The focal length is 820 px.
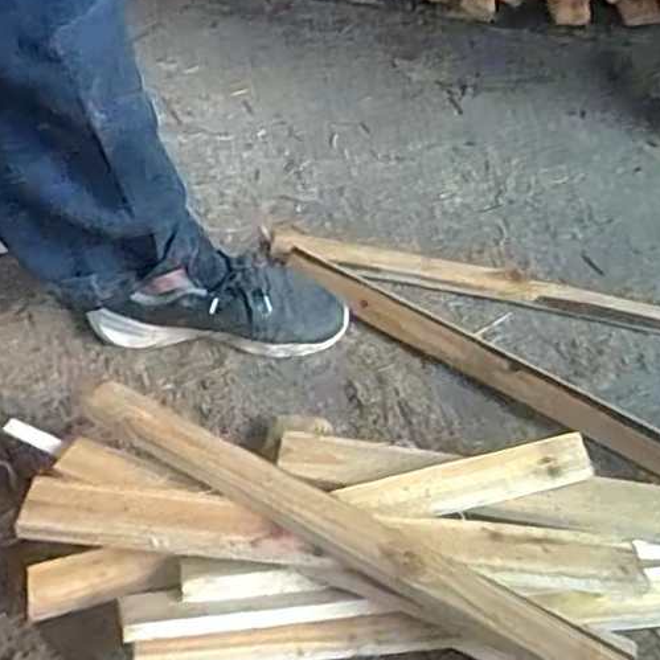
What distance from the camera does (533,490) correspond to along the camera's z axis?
736 mm

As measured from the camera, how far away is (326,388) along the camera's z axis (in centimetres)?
88.5

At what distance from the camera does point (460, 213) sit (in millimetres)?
1114

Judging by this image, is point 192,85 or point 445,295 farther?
point 192,85

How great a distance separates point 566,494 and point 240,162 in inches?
26.28

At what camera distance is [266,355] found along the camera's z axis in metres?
0.907

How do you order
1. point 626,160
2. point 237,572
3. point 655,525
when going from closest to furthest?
point 237,572 → point 655,525 → point 626,160

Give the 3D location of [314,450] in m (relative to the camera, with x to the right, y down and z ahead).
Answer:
(-0.015, 0.114, 0.778)

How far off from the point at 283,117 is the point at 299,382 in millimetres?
494

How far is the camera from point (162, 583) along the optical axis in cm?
66.2

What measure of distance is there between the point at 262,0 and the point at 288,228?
1.771ft

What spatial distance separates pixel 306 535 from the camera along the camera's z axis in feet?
2.139

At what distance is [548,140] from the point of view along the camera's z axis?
1.172m

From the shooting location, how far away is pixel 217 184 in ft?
3.713

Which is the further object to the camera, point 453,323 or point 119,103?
point 453,323

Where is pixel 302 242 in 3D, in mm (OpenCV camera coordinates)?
(-34, -106, 1004)

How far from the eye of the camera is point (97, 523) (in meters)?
0.644

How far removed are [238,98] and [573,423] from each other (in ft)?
2.338

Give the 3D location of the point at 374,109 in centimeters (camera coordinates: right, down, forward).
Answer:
(6.8, -33.2, 124.3)

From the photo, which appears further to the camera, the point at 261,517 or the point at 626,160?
the point at 626,160

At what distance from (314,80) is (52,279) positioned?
646 millimetres

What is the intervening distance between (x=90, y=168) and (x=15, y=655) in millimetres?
407

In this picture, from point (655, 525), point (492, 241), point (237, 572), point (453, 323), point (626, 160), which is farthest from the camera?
point (626, 160)
